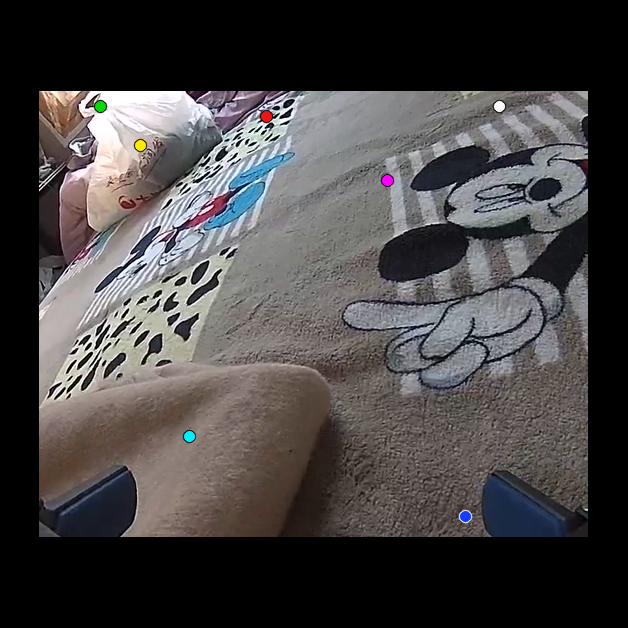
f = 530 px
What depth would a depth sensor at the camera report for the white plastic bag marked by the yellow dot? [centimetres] 100.7
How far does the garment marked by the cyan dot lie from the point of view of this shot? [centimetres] 25.0
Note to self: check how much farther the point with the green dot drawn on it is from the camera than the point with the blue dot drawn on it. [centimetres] 84.5
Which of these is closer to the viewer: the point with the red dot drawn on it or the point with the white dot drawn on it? point with the white dot drawn on it
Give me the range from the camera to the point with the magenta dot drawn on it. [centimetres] 44.1
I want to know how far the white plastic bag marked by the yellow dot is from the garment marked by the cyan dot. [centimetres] 90.9
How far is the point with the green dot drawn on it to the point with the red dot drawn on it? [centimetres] 38.0
